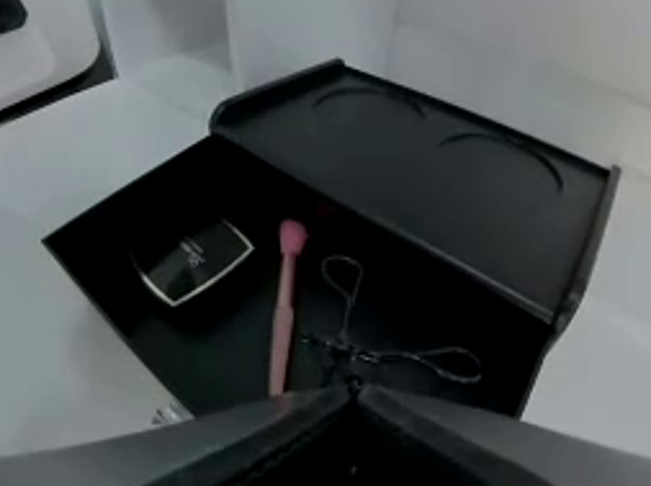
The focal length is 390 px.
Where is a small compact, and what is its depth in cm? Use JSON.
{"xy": [199, 258], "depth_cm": 22.3}
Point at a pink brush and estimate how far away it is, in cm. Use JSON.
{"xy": [286, 302], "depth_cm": 21.6}
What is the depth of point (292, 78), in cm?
29.2
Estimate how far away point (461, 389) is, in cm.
19.0
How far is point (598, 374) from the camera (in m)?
0.201
